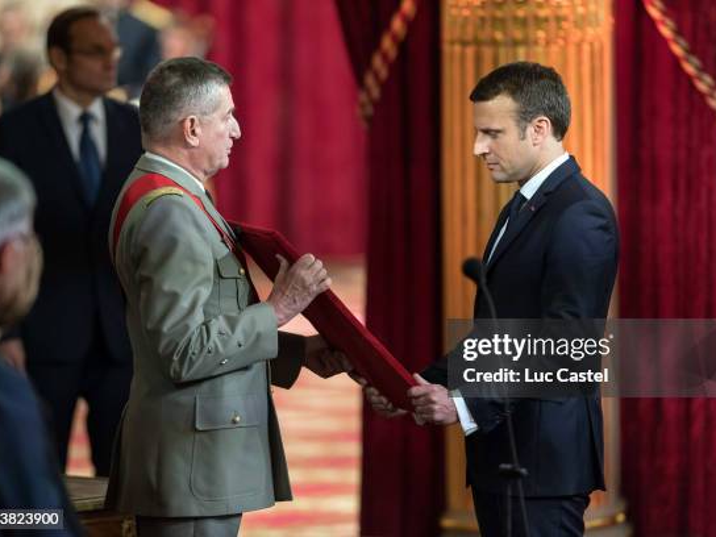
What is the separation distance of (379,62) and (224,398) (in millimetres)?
4171

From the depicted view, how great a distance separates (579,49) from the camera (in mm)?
10301

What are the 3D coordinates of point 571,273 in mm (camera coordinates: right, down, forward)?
(453, 10, 6752)

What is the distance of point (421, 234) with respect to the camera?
35.9 feet

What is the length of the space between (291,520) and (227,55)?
1845 centimetres

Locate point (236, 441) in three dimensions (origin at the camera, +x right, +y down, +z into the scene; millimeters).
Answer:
(-263, 374, 6900)

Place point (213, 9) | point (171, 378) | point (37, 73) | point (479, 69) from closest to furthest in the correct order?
1. point (171, 378)
2. point (479, 69)
3. point (37, 73)
4. point (213, 9)

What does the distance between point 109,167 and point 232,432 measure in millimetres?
3551

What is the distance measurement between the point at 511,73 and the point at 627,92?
3.89 meters

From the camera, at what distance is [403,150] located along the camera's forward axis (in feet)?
35.9

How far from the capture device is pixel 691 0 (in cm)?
1057

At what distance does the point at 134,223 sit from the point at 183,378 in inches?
14.2

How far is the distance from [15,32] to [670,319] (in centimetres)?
1633

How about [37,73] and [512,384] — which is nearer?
[512,384]

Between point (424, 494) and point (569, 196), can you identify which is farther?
point (424, 494)

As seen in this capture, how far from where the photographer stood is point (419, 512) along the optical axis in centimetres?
1108

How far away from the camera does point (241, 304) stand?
699cm

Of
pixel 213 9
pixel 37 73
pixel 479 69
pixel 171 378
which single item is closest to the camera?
pixel 171 378

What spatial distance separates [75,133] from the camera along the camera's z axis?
1044 centimetres

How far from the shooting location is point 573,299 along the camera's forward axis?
6.74 m

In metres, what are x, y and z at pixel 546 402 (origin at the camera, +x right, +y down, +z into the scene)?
(0.41, 0.29, 6.94)

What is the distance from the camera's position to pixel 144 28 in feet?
77.1

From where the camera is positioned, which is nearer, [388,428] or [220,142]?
[220,142]
